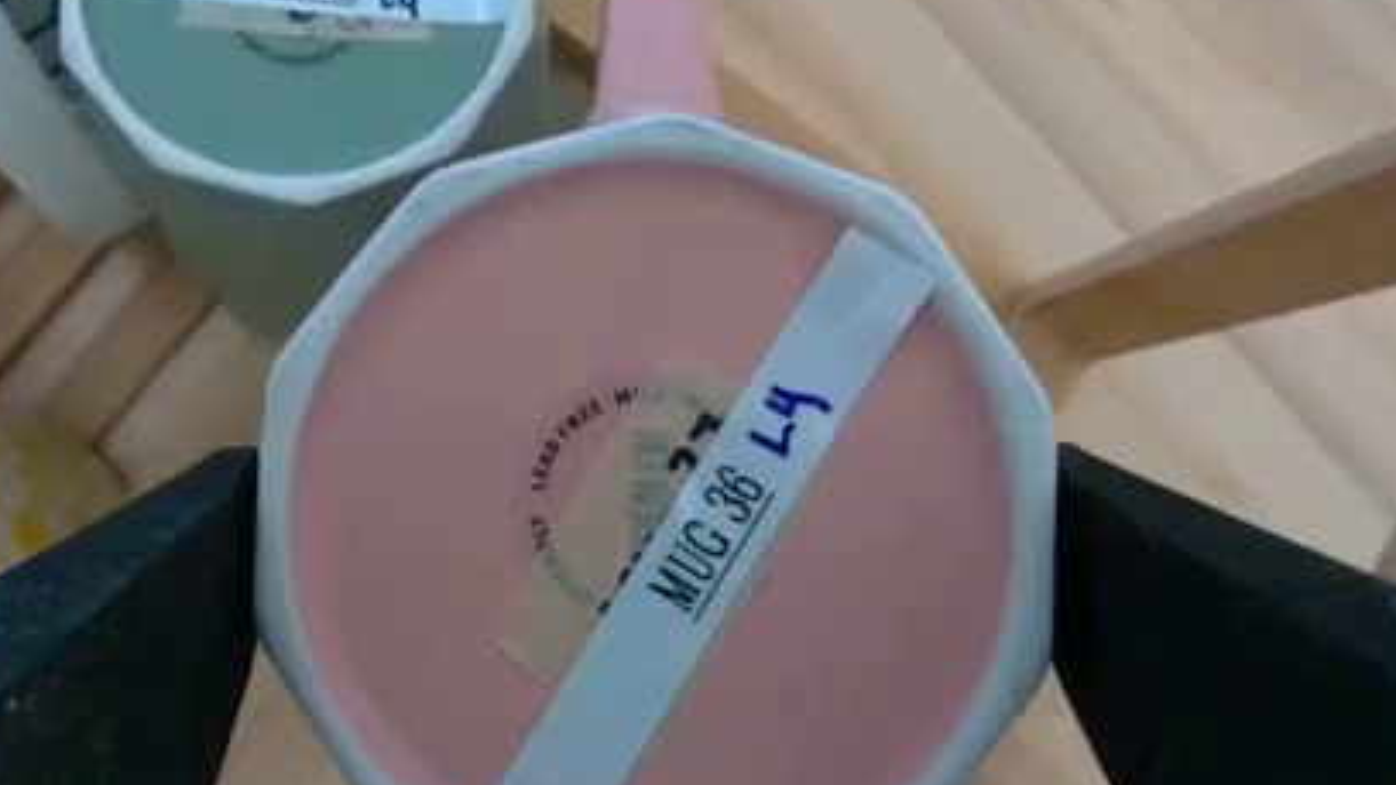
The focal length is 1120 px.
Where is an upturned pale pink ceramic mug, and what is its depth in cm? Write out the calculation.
Location: (660, 529)
Edges: (368, 246), (964, 778)
Size in the image = √((964 - 368)² + (778 - 246)²) = 799 px
Physical size ≈ 6.8 cm
Distance from the camera = focal length · physical size / size in the image = 1120 · 6.8 / 799 = 9.5 cm
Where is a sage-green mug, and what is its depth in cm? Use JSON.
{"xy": [303, 1], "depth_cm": 15.8}
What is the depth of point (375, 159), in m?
0.152
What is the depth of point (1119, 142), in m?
0.276
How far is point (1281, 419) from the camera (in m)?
0.264
